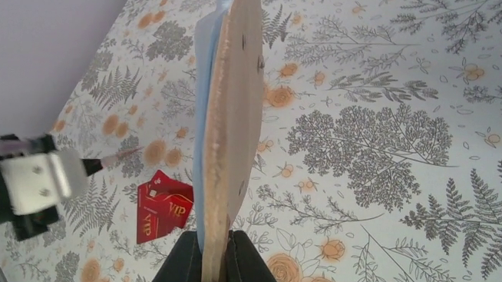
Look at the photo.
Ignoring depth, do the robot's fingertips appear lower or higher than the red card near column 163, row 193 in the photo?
lower
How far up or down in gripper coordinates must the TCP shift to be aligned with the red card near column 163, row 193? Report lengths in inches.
7.8 in down
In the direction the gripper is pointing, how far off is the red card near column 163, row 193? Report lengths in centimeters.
29.6 cm
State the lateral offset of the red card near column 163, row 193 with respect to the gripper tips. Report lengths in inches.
3.0 in to the left
